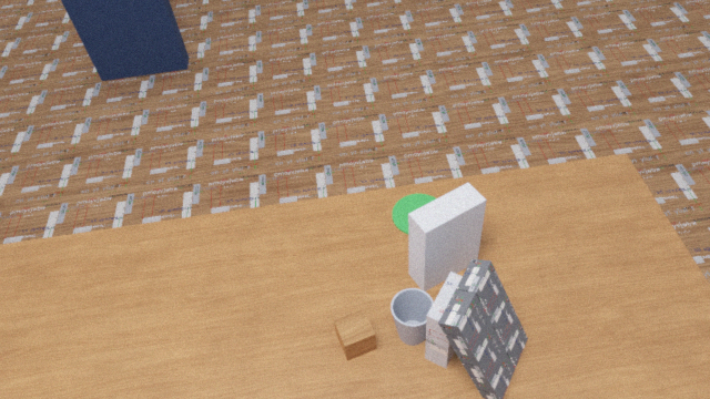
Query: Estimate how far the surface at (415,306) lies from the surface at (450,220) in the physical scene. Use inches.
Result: 6.2
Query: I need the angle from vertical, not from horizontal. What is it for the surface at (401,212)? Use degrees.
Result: 90
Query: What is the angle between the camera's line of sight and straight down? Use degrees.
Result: 41
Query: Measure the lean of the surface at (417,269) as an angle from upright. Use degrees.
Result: 0
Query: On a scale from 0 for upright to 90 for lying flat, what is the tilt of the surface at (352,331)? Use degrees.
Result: 90
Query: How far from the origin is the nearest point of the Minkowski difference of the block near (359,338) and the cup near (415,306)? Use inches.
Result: 1.4
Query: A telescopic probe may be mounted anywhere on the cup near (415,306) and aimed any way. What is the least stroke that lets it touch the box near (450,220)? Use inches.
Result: 1.8
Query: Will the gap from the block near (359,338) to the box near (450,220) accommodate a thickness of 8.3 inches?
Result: No.
